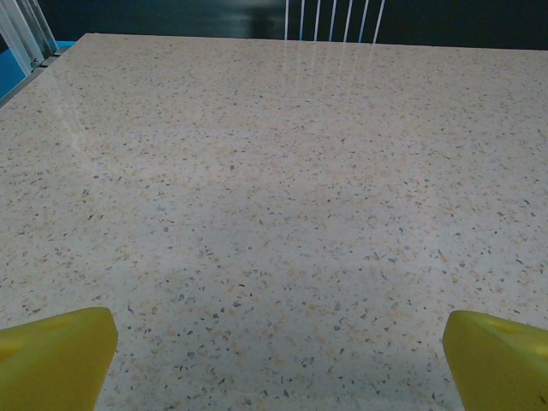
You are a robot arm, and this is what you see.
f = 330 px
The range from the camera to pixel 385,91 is 0.33 meters.
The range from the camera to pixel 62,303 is 0.18 meters.
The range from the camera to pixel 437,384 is 0.15 meters.
